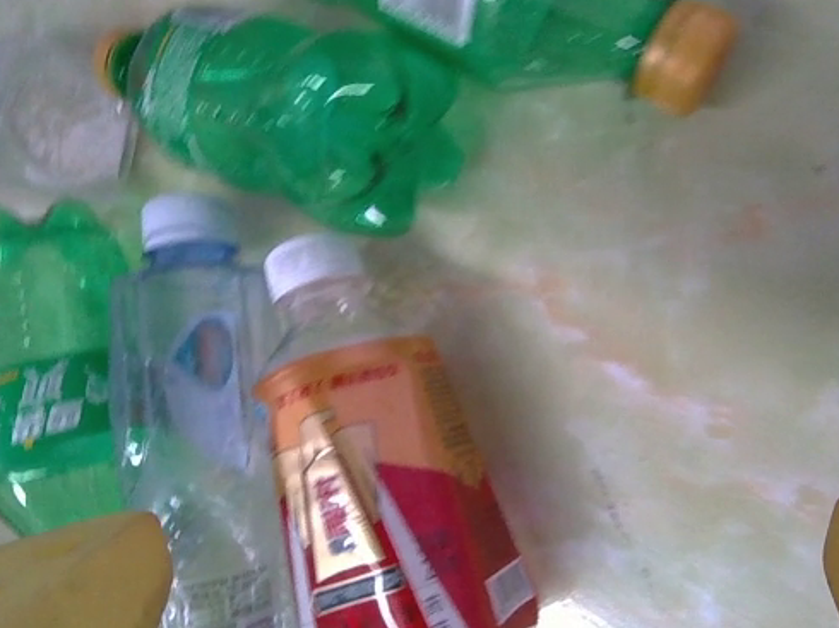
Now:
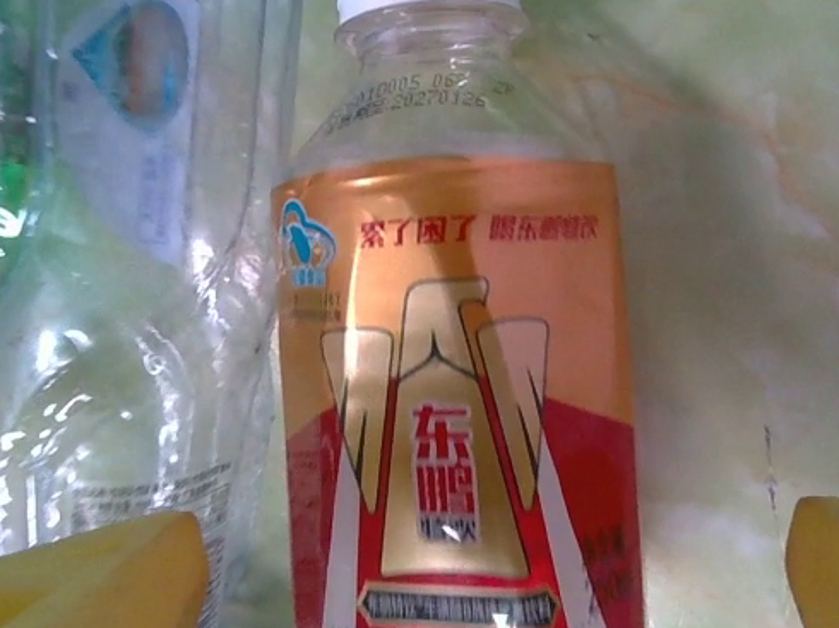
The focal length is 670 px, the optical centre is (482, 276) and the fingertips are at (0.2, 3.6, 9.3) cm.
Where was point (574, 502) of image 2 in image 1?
[409, 517]
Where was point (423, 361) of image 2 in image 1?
[314, 457]
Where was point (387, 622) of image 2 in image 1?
[327, 610]
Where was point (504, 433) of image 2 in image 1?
[357, 484]
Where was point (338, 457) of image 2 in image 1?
[287, 522]
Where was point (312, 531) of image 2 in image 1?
[287, 571]
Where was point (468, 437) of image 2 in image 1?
[340, 491]
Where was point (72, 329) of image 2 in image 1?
[171, 499]
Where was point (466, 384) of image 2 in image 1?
[335, 463]
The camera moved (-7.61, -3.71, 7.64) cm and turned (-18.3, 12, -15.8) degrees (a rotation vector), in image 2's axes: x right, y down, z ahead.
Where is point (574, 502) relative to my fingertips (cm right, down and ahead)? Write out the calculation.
In image 1: (409, 517)
Lens distortion: small
Without the rotation = (409, 517) rotated by (18.3, -12, 15.8) degrees = (236, 254)
Shift in x = 236 − 574 = -338 px
Pixels from centre = 236 − 482 = -246 px
Depth = (focal length × move right − pixels from centre × move ahead) ÷ shift = (670 × (-7.61) − (-246) × 7.64) ÷ (-338) = (-5098.7 − (-1879.44)) ÷ (-338) = -3219.26 ÷ (-338) = 9.5 cm
Right of the camera = (x − centre x) × depth ÷ focal length = (574 − 482) × 9.5 ÷ 670 = 1.3 cm
Down from the camera = (y − centre y) × depth ÷ focal length = (502 − 276) × 9.5 ÷ 670 = 3.2 cm
From the fingertips = (right, down, depth) − fingertips = (1.3, 3.2, 9.5) − (0.2, 3.6, 9.3) = (1.1, -0.4, 0.2) cm
If I closed now, would that point be between the fingertips? yes
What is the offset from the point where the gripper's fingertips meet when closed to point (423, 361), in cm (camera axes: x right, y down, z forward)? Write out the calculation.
In image 1: (314, 457)
Lens distortion: small
Without the rotation = (314, 457) rotated by (18.3, -12, 15.8) degrees = (144, 171)
Shift in x = 144 − 423 = -279 px
Pixels from centre = 144 − 482 = -338 px
Depth = (focal length × move right − pixels from centre × move ahead) ÷ shift = (670 × (-7.61) − (-338) × 7.64) ÷ (-279) = (-5098.7 − (-2582.32)) ÷ (-279) = -2516.38 ÷ (-279) = 9.0 cm
Right of the camera = (x − centre x) × depth ÷ focal length = (423 − 482) × 9.0 ÷ 670 = -0.8 cm
Down from the camera = (y − centre y) × depth ÷ focal length = (361 − 276) × 9.0 ÷ 670 = 1.1 cm
From the fingertips = (right, down, depth) − fingertips = (-0.8, 1.1, 9.0) − (0.2, 3.6, 9.3) = (-1.0, -2.5, -0.3) cm
If I closed now, would that point be between the fingertips? no
